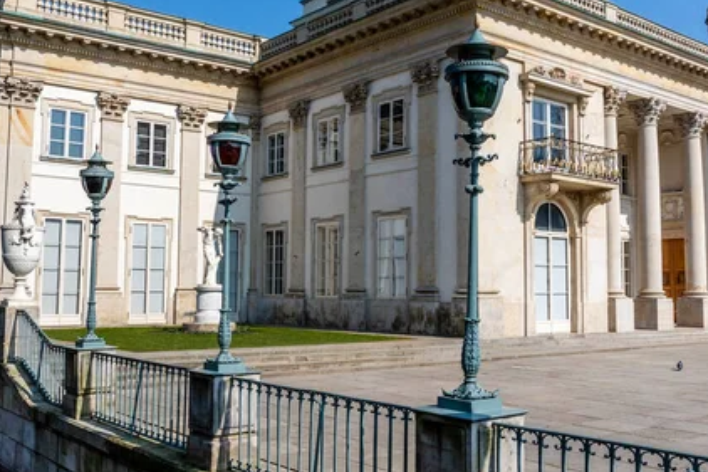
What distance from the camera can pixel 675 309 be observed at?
1117 inches

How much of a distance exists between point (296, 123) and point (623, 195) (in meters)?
11.9

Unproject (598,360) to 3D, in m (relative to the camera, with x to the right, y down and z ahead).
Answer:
(5.44, 2.76, 17.53)

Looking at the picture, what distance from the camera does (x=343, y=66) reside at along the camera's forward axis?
23.9 m

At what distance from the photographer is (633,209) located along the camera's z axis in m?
27.7

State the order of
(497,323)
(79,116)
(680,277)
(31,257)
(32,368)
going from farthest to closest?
(680,277) > (79,116) > (497,323) > (31,257) > (32,368)

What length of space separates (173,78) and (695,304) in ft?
61.1

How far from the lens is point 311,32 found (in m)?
24.9

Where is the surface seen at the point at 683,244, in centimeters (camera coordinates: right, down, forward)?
(1219, 30, 2900)

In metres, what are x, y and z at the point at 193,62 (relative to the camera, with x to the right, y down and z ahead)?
(-5.19, -5.59, 25.14)

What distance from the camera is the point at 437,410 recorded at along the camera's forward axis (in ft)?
16.5

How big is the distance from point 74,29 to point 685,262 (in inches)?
852

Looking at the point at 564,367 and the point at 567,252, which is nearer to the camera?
the point at 564,367

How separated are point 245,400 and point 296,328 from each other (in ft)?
52.8

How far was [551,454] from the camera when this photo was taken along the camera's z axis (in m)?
7.88

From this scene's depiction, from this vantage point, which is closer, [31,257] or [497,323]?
[31,257]

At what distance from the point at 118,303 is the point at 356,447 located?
677 inches

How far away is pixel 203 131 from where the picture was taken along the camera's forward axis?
84.9ft

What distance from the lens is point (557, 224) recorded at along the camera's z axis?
72.0 feet

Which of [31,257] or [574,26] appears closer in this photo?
[31,257]

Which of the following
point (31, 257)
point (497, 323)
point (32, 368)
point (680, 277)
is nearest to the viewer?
point (32, 368)

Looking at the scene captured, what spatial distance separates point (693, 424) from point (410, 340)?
997 centimetres

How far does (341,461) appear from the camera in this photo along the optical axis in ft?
24.6
